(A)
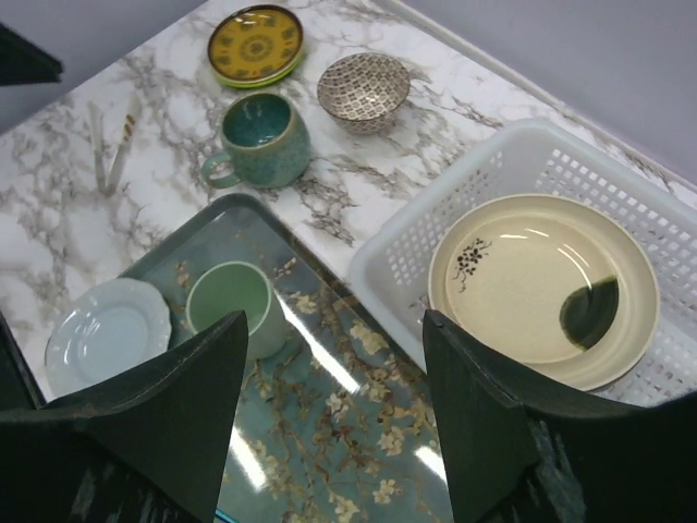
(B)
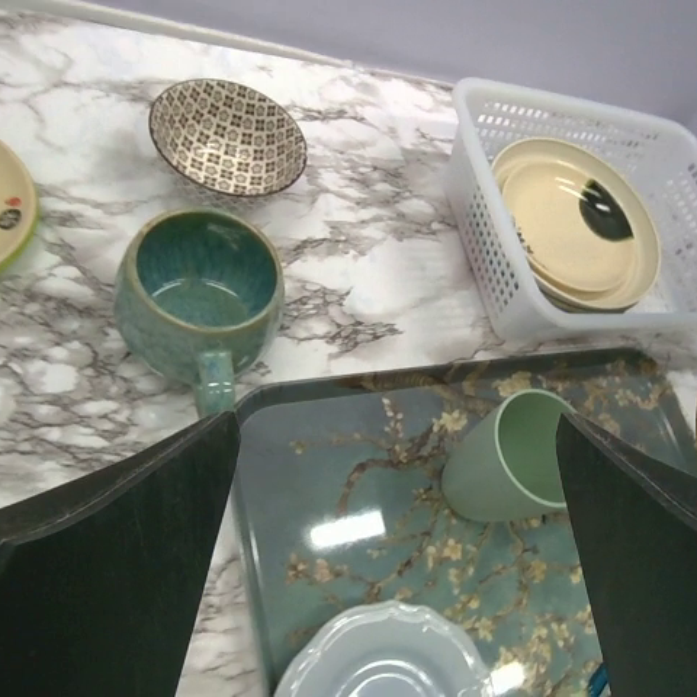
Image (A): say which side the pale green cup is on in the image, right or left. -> left
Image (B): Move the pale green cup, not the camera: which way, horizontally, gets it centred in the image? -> left
